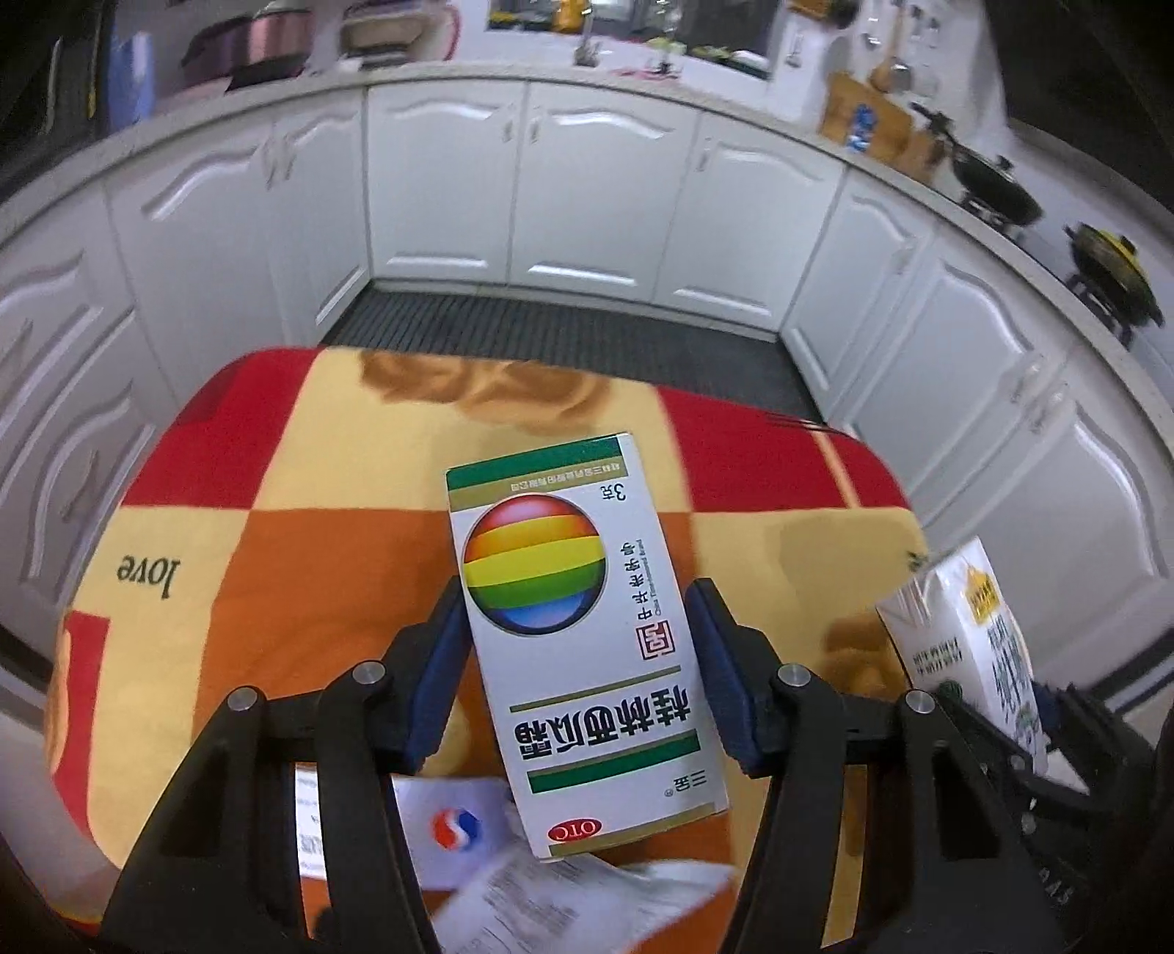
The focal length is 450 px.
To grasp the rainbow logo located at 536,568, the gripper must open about 3.4 centimetres.
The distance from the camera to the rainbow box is 9.0 centimetres.
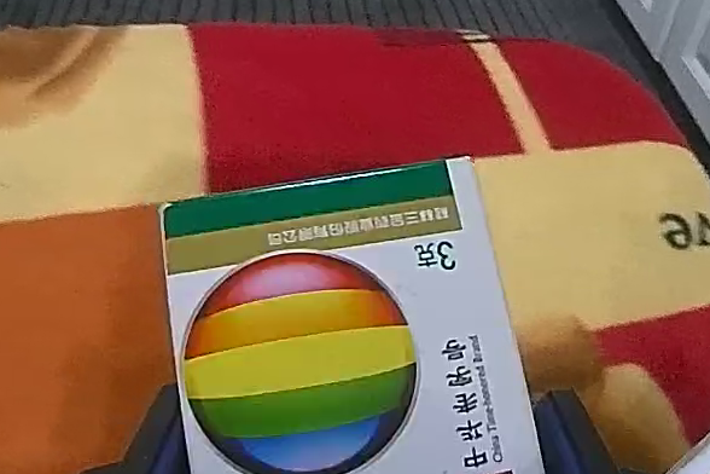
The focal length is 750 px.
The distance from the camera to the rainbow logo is 10.2 centimetres.
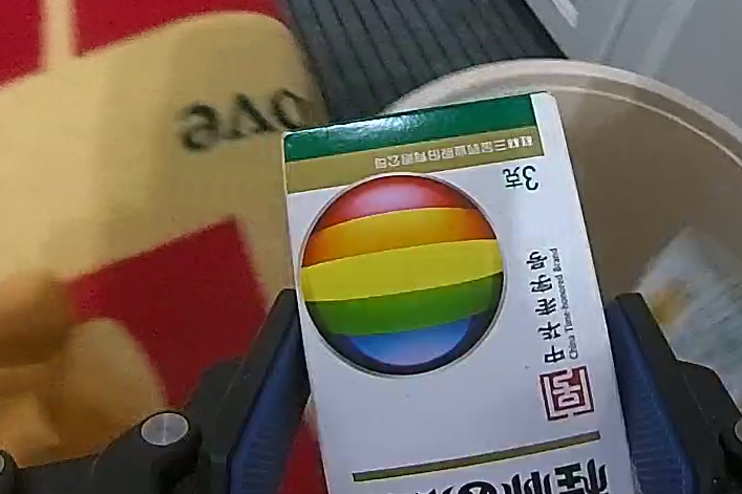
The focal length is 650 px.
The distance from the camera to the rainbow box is 9.4 centimetres.
